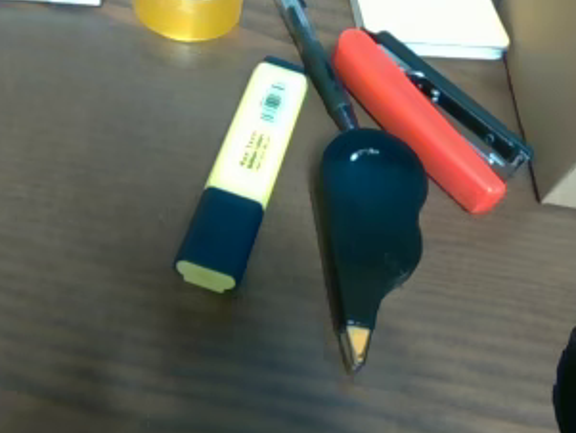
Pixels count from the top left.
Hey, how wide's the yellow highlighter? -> 0.9 in.
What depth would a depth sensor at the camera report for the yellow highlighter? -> 8.5 in.
